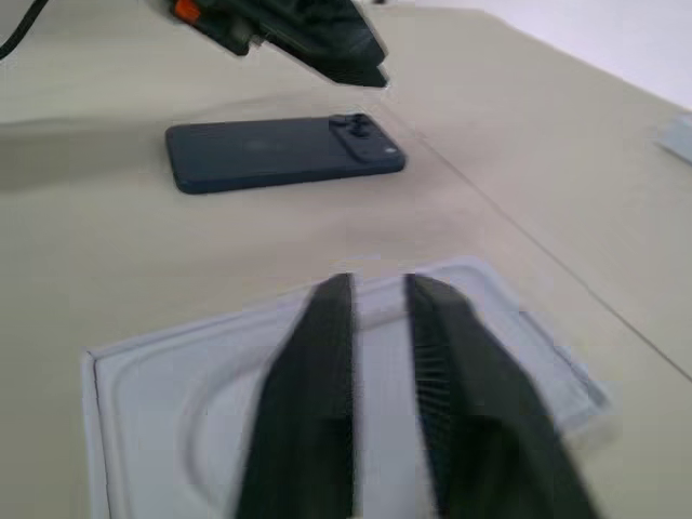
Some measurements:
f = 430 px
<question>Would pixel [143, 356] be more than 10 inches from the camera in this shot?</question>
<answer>Nope</answer>
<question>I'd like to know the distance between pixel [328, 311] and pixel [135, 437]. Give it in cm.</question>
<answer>I get 10.2 centimetres.</answer>
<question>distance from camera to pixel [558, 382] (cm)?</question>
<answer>That's 18.1 centimetres.</answer>
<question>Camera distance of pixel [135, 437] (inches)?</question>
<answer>Approximately 5.4 inches.</answer>
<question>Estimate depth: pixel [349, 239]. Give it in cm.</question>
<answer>Approximately 24.6 centimetres.</answer>
